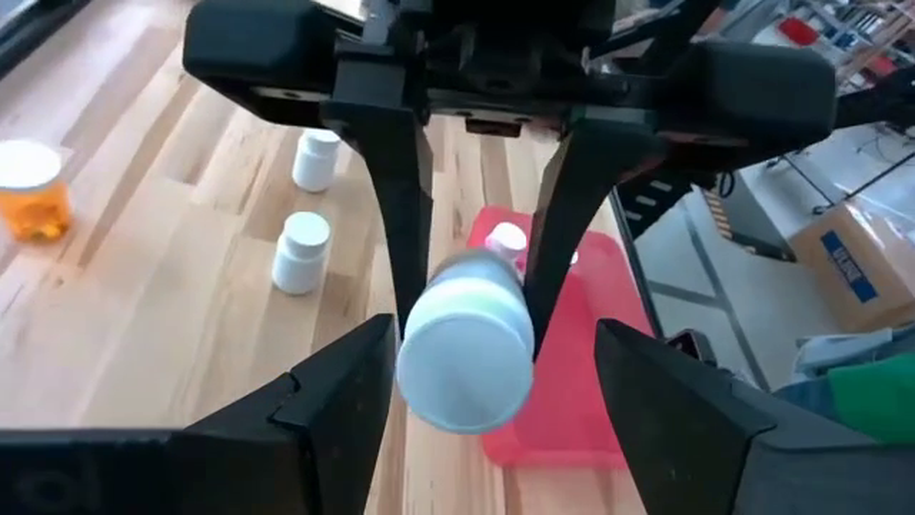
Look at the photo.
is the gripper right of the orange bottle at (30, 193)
Yes.
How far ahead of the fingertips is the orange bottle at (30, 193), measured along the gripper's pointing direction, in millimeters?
213mm.
